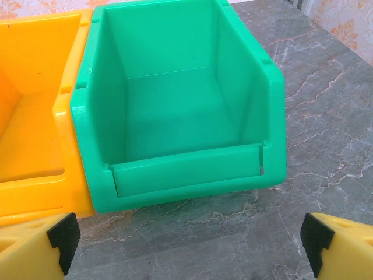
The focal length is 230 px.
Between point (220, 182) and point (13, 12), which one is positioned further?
point (13, 12)

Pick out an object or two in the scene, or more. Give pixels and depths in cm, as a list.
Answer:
- green plastic bin (186,175): 13.8 cm

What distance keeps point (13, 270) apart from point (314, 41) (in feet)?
1.166

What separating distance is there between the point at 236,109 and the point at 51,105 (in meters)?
0.194

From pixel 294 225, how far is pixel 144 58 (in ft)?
0.686

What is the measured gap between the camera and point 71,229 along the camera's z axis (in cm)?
8.9

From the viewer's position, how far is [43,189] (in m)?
0.135

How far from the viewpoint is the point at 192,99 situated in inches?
9.19

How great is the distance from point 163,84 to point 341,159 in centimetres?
18.4

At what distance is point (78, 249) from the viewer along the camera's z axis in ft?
0.500

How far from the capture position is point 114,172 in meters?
0.134

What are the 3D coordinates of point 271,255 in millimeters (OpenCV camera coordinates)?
(52, 74, 143)

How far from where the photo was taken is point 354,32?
1.078 feet

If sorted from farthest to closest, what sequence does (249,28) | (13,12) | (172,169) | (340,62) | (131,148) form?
(13,12)
(249,28)
(340,62)
(131,148)
(172,169)

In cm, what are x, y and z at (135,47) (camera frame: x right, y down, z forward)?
(-5.5, -9.4, 23.3)

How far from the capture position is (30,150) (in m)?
0.206

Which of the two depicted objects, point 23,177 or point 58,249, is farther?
point 23,177

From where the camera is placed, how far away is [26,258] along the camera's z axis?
66mm
